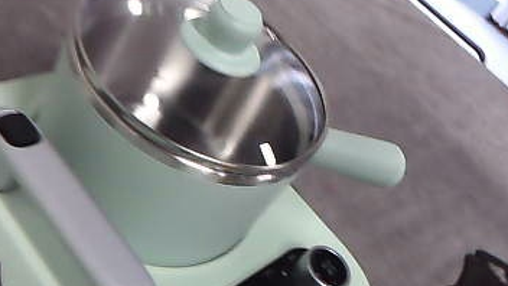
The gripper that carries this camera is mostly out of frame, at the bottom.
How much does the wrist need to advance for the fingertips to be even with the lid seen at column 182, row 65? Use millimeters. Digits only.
237
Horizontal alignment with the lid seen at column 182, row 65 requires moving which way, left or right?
left
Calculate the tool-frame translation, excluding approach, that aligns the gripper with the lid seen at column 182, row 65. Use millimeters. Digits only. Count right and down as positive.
(-28, 27)
